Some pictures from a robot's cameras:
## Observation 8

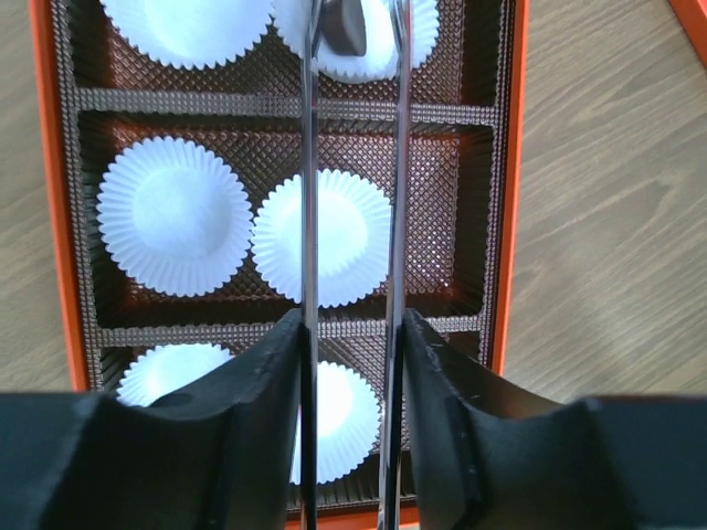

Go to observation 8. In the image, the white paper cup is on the left.
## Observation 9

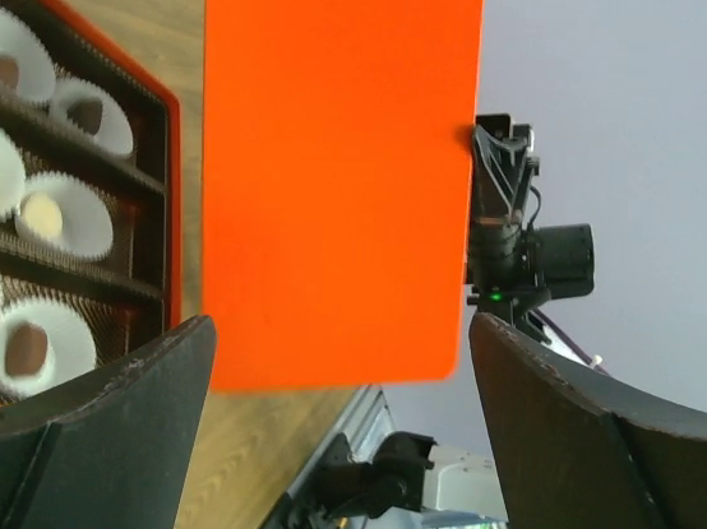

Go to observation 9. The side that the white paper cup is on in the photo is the left.
